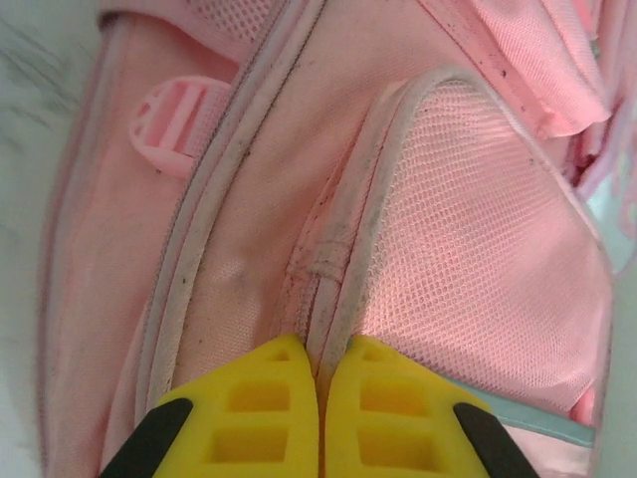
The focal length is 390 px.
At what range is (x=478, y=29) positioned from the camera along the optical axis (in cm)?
13.6

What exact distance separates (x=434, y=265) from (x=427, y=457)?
0.05 m

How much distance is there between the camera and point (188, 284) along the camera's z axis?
0.09m

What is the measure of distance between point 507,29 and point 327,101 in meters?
0.08

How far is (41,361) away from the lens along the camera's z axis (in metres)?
0.14

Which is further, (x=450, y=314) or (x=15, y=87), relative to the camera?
(x=15, y=87)

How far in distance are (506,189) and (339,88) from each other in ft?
0.20

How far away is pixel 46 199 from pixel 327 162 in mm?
108

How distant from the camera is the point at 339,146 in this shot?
0.11 meters

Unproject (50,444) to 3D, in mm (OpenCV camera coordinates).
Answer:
(-98, 76, 141)

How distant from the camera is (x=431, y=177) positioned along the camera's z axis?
0.10 meters

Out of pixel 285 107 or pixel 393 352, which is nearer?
pixel 393 352

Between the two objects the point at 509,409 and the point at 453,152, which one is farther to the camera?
the point at 509,409

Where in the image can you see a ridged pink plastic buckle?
(174,119)

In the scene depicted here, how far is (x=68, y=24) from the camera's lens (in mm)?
145

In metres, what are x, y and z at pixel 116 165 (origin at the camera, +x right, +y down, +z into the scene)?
(-0.077, -0.028, 0.150)

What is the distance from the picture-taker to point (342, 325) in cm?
8.1

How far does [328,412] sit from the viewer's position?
6.1 cm
